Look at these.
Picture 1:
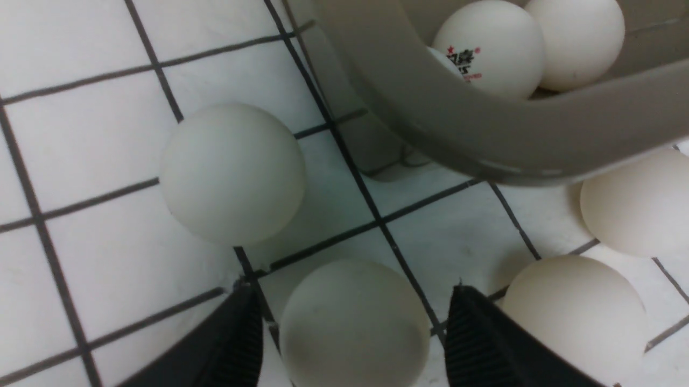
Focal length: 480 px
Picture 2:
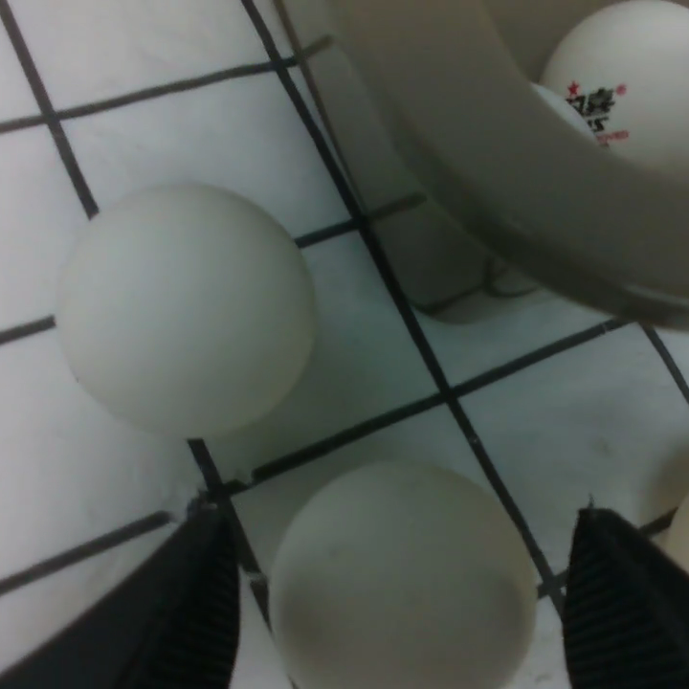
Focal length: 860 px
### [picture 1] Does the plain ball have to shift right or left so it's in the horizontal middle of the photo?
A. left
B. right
B.

